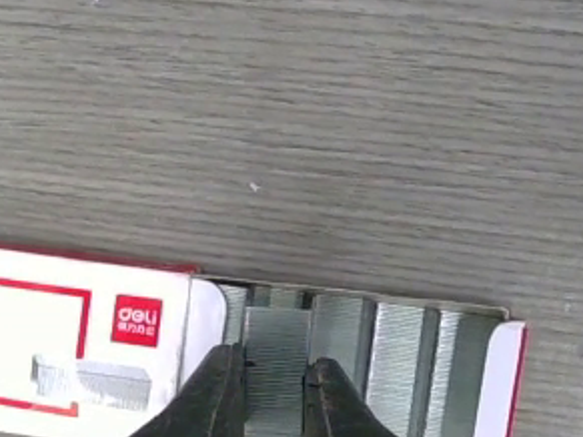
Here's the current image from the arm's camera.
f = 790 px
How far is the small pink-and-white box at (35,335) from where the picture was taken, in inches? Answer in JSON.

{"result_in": 6}

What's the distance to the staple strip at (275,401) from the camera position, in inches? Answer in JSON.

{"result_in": 6}

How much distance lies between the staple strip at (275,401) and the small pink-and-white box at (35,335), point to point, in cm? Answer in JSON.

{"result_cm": 5}

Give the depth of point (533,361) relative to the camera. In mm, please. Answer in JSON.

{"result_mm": 162}

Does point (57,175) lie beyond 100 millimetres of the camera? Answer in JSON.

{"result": true}

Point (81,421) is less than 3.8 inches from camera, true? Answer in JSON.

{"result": false}

